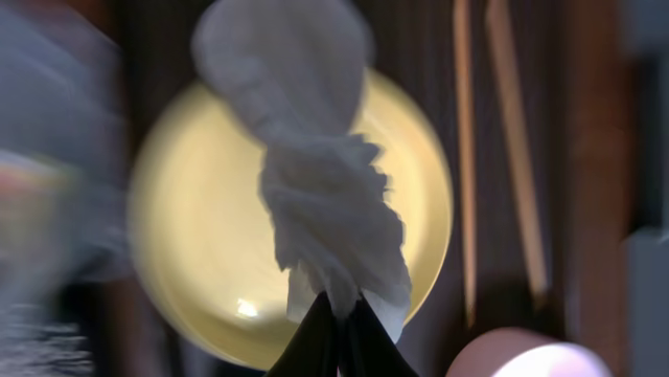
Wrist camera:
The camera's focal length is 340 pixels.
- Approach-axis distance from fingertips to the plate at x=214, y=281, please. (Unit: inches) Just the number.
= 3.8
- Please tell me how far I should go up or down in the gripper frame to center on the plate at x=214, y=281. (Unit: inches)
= down by 2.9
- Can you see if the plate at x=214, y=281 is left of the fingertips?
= yes
